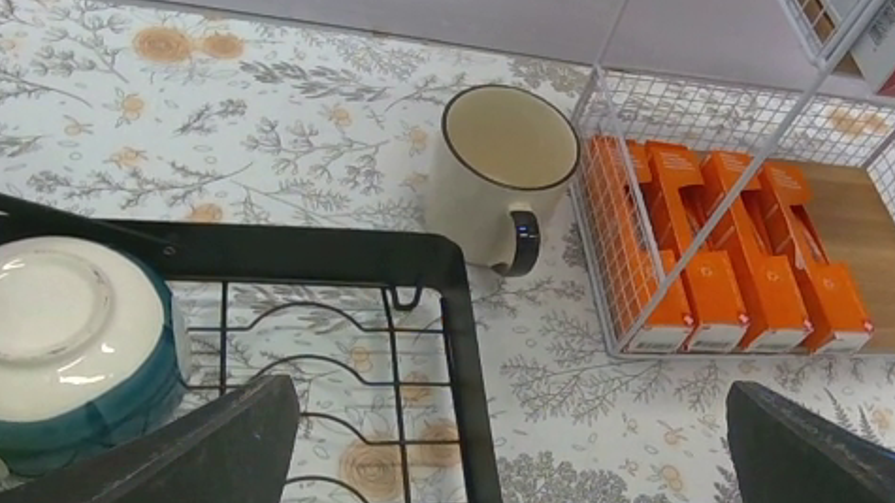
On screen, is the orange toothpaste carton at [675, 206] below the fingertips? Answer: no
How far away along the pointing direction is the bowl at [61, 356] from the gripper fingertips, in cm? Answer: approximately 9.6 cm
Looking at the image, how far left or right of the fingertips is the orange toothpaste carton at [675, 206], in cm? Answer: right by 11.1 cm
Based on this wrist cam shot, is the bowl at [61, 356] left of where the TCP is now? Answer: yes
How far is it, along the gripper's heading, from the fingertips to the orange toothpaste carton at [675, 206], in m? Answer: approximately 0.307 m
